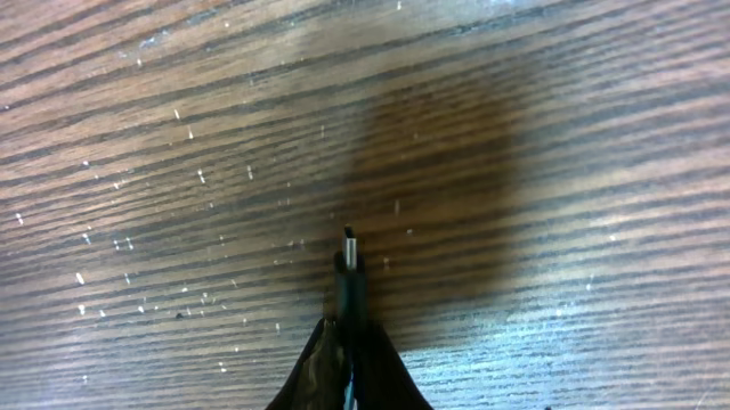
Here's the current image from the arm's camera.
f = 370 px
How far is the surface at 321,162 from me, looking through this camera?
About 0.087 m
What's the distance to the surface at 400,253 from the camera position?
About 0.091 m
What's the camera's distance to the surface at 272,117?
About 0.085 m
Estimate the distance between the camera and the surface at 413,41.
About 0.076 m
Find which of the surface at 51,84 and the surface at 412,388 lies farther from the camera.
The surface at 51,84
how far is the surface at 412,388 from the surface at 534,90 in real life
About 0.062 m
